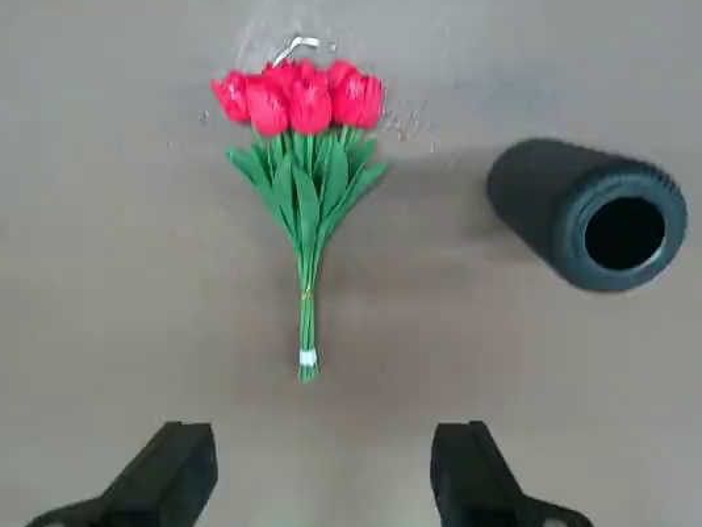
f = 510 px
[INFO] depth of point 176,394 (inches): 23.7
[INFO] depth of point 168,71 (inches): 19.4
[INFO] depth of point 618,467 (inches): 24.8
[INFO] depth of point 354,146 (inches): 19.1
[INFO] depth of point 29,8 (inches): 18.8
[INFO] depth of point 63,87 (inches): 19.6
